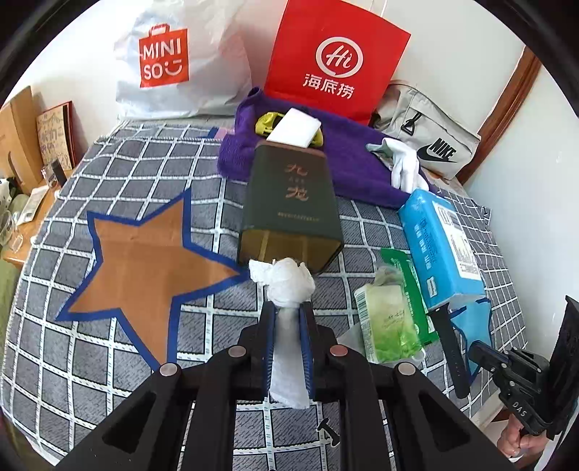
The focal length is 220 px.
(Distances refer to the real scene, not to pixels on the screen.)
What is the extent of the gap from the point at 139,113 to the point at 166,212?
249 mm

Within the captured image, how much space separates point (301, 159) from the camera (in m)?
0.20

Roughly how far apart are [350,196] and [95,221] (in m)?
0.31

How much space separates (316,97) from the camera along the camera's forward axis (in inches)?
13.49

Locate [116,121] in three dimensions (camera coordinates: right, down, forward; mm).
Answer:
(-327, -251, 279)

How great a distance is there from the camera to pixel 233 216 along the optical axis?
220mm

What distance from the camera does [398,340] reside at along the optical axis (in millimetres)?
167

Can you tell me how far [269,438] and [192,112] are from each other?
1.402 feet

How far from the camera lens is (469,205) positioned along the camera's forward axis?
17.30 inches

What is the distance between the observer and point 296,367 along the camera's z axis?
3.94 inches

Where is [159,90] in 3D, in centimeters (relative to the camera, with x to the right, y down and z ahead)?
(-19.2, -24.4, 22.9)

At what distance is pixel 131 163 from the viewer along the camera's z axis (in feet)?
0.74

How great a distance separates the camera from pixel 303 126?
26.8 cm

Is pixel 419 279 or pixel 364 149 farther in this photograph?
pixel 364 149

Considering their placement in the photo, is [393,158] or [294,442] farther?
[393,158]

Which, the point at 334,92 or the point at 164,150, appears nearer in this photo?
the point at 164,150

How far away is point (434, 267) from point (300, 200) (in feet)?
0.58
